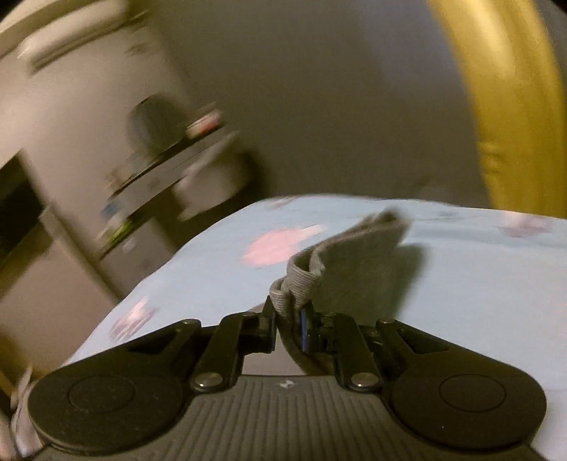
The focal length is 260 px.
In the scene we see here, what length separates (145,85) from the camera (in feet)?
4.828

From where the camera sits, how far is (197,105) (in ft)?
5.403

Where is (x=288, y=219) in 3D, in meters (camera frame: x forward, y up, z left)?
(0.585, 0.050, -0.003)

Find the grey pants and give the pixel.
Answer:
[351, 262]

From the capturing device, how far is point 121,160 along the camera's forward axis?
1.469 meters

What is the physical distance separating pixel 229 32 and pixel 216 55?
21.1 centimetres

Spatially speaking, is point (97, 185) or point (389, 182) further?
point (97, 185)

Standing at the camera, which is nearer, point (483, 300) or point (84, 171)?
point (483, 300)

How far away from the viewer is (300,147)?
4.048 feet

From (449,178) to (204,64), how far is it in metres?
1.446

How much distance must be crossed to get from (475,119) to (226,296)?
81.0 centimetres

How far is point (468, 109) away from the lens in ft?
1.886

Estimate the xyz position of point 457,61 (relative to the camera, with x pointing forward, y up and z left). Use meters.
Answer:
(0.494, 0.503, -0.472)

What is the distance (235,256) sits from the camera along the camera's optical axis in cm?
54.7

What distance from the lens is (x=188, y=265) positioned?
622 millimetres

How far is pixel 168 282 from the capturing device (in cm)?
59.9

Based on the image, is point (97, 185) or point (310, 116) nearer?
point (310, 116)

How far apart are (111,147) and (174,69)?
0.740 meters
